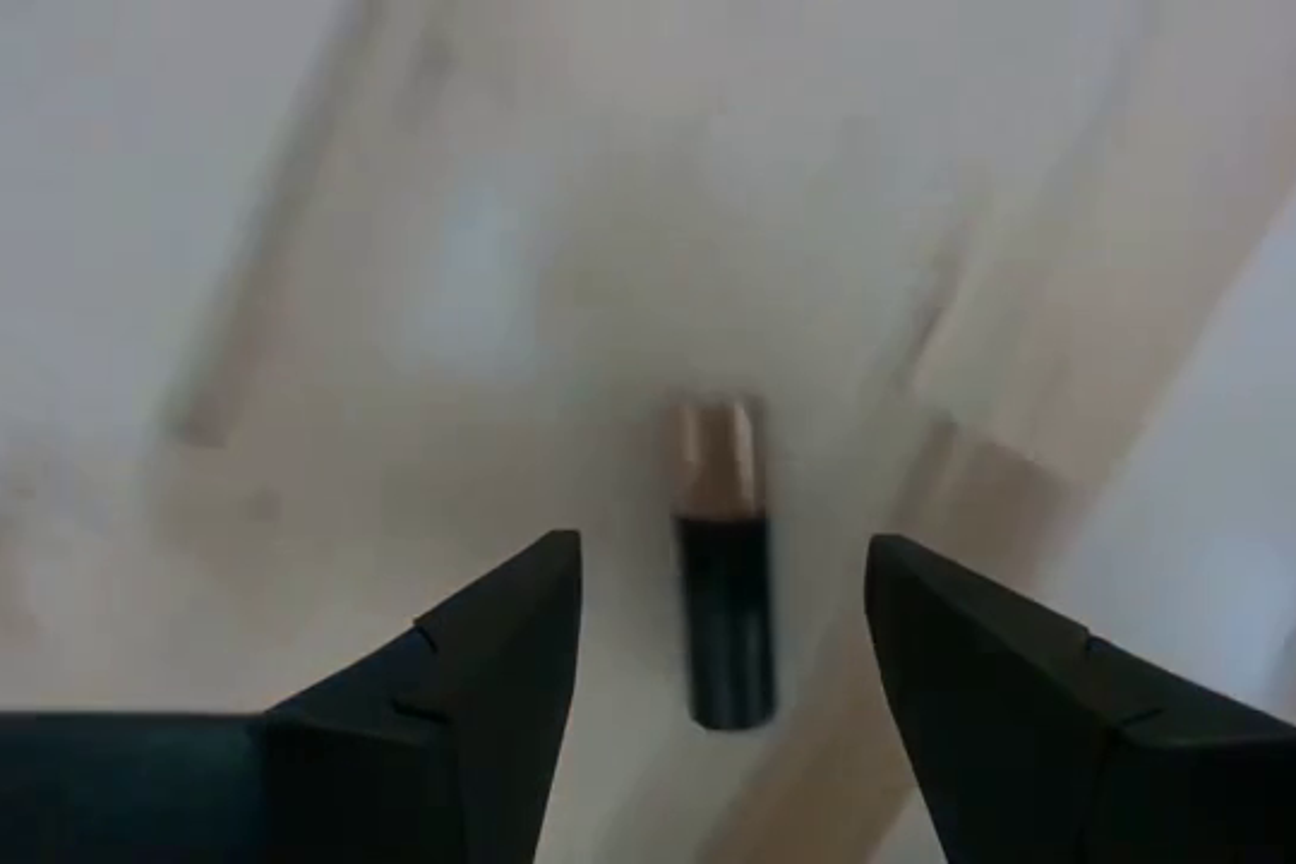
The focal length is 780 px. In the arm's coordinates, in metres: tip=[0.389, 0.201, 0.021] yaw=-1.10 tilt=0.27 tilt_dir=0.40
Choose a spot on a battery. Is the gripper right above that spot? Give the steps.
Battery: at (726, 577)
Going straight down, the gripper lands at: (721, 555)
Gap right in the image ≈ 0.001 m
Gap up in the image ≈ -0.003 m
Image right, in the arm's axes = (cos(yaw), sin(yaw)) = (cos(-1.10), sin(-1.10)) = (0.454, -0.891)
Image up, in the arm's axes = (-sin(yaw), cos(yaw)) = (0.891, 0.454)
Move = gap right · image right + gap up · image up = 0.001 · (0.454, -0.891) + (-0.003) · (0.891, 0.454) = (-0.002, -0.002) m
New position = tip + move = (0.389, 0.201) + (-0.002, -0.002) = (0.387, 0.199) m
Distance to move = √((-0.002)² + (-0.002)²) = 0.003 m
Lined up (within 0.02 m)? 0.003 < 0.02, so yes
